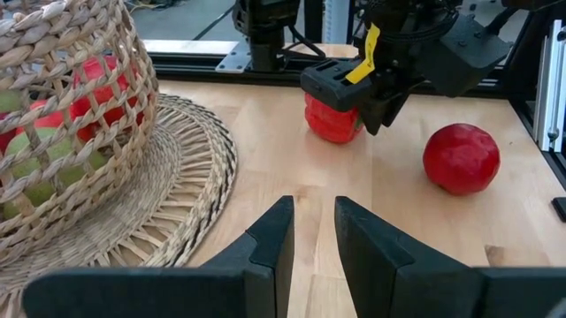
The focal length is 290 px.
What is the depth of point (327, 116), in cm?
32.0
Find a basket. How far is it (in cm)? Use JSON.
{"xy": [77, 73], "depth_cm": 19.0}
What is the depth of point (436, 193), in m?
0.286
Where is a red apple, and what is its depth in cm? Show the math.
Position in the image: (461, 155)
Endpoints: (443, 187), (480, 129)
Span in the image = sqrt((480 - 443)**2 + (187 - 129)**2) = 69 px
Actual span ~ 6.3 cm
Distance = focal length * actual span / span in the image = 290 * 6.3 / 69 = 26.5 cm
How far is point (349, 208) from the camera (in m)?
0.092
